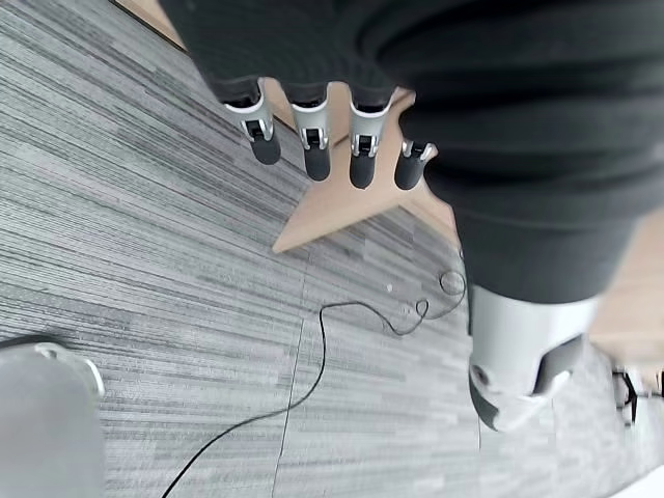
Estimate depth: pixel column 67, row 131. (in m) 0.559 metres
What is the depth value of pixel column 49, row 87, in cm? 55.2 centimetres
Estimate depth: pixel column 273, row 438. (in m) 0.707 metres
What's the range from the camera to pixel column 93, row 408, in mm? 508 millimetres
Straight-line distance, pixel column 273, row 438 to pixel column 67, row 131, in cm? 69.8 centimetres
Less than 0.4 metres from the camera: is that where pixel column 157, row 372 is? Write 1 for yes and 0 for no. 0
